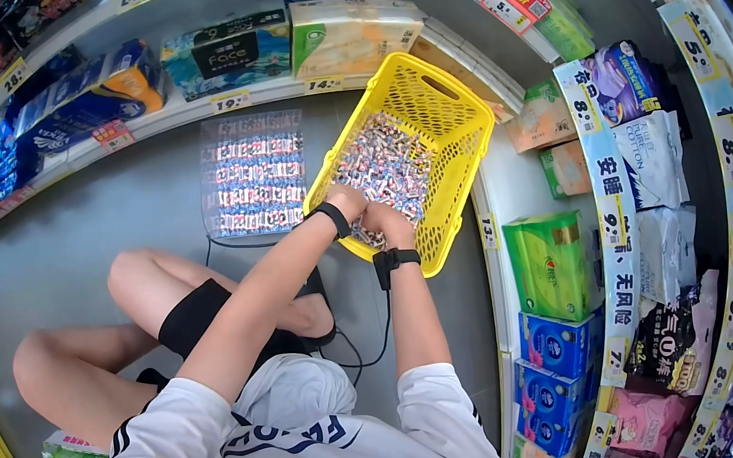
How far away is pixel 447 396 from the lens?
307 mm

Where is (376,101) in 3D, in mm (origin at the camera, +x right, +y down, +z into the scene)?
(30, -373, 789)

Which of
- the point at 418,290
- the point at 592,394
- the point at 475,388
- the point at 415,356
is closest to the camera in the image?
the point at 415,356

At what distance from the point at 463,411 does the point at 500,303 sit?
0.532m

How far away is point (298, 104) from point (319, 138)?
0.127 meters

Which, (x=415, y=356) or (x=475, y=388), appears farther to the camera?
(x=475, y=388)

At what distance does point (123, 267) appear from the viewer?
1.321 feet

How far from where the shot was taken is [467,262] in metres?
0.898

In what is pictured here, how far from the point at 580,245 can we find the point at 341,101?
747mm

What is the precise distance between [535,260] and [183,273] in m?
0.805

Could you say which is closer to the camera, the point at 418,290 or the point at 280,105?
the point at 418,290

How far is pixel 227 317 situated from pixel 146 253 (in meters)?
0.330

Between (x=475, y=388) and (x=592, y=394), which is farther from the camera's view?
(x=475, y=388)

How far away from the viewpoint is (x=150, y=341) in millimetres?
442

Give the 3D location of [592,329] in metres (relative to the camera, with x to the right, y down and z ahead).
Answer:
(0.580, 0.238, 0.541)

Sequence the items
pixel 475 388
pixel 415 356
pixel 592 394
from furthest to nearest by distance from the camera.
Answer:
1. pixel 475 388
2. pixel 592 394
3. pixel 415 356

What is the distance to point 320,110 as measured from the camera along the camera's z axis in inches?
31.31

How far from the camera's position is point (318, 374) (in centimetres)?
42.8

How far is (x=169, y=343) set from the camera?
1.331ft

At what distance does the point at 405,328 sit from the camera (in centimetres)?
41.3

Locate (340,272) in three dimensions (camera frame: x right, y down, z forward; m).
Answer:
(-0.071, 0.121, 0.807)

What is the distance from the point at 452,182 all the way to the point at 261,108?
548 mm

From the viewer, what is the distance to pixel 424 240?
0.680m
